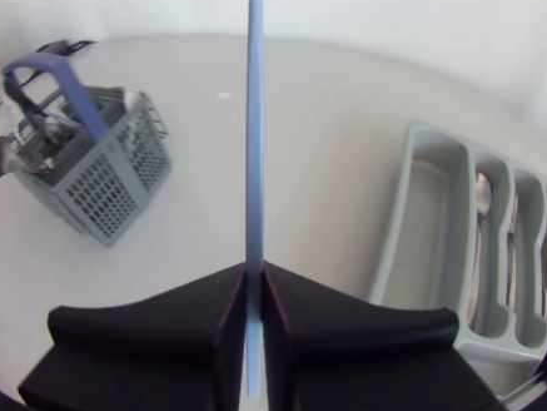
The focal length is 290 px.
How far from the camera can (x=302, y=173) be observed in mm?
350

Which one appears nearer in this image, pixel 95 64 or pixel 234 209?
pixel 234 209

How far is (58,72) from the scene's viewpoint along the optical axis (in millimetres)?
168

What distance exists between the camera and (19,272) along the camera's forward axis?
27.5cm

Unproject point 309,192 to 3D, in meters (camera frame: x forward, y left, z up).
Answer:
(0.334, -0.043, 0.015)

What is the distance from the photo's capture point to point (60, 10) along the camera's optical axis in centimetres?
68.3

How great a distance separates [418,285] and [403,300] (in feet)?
0.079

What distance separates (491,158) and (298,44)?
0.481m

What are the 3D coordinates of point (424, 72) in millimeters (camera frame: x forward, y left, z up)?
(503, -331, 282)

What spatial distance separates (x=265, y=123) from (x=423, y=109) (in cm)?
27.5

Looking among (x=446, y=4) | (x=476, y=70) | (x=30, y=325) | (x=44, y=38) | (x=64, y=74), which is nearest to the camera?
(x=64, y=74)

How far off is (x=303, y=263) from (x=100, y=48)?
0.956m

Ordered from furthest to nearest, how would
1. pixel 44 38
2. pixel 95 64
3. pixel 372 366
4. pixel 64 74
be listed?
pixel 44 38, pixel 95 64, pixel 64 74, pixel 372 366

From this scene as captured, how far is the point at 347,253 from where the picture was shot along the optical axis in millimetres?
286

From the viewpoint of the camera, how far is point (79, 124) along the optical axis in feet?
0.831

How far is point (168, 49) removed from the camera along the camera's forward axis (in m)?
0.617

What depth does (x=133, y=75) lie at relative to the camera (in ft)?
1.805

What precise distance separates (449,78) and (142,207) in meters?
0.641

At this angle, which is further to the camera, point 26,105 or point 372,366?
point 26,105

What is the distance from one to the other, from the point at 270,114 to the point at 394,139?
0.625 ft

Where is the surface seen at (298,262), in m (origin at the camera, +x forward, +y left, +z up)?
(0.284, -0.026, -0.058)

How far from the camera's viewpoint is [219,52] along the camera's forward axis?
573 millimetres

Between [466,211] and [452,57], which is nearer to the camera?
[466,211]
